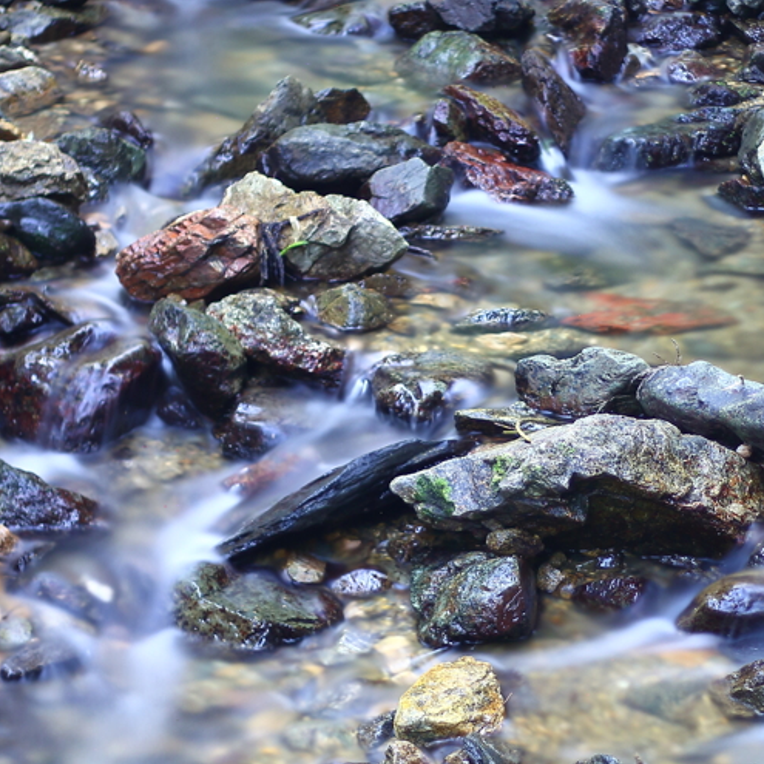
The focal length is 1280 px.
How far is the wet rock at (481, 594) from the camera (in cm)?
405.1
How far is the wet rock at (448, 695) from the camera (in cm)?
375.6
